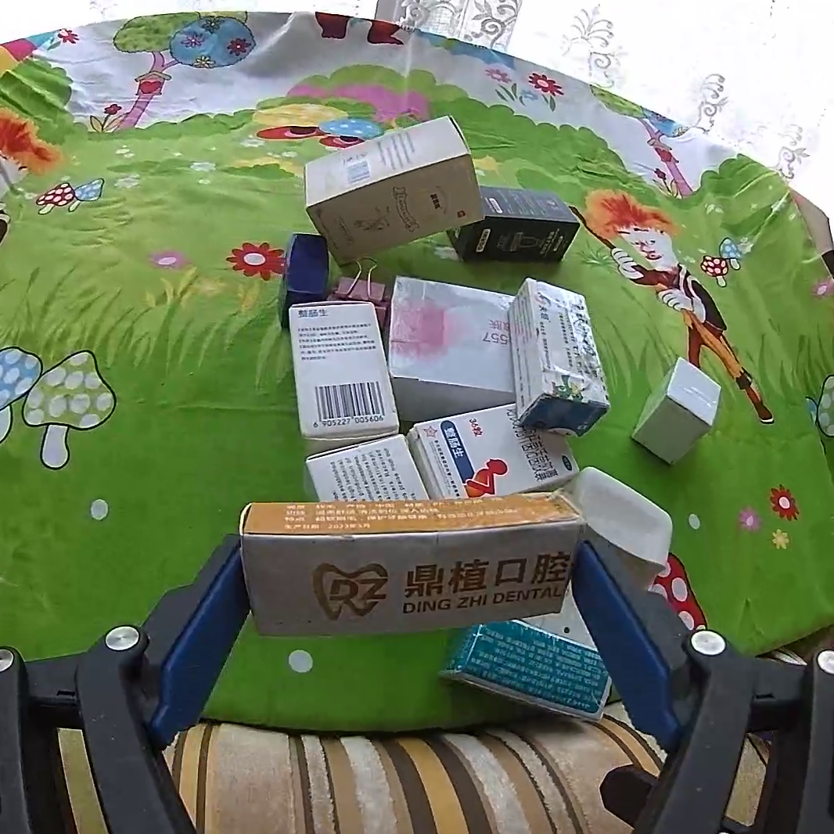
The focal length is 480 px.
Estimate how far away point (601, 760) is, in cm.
14.7
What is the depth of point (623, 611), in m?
0.082
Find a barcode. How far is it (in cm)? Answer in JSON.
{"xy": [354, 400], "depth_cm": 19.4}
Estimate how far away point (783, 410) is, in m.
0.319
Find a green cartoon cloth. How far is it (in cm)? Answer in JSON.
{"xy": [45, 397], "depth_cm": 20.0}
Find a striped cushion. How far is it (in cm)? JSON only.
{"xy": [489, 807], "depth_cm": 12.6}
